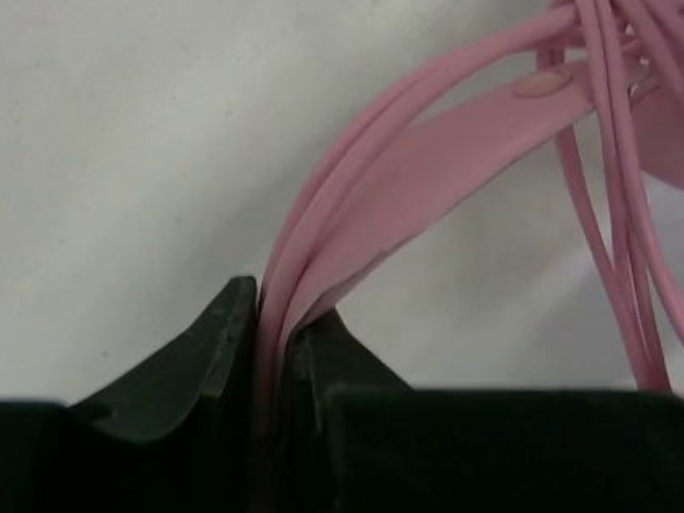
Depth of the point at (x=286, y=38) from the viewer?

Close to 28.6 cm.

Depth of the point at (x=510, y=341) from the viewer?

Close to 32.8 cm.

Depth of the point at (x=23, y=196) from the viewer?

Close to 31.4 cm.

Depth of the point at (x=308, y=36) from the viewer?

Close to 28.5 cm.

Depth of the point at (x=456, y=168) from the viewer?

Close to 11.5 cm.

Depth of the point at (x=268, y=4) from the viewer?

Close to 28.1 cm.

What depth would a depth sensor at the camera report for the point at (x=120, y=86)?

Estimated at 29.5 cm.

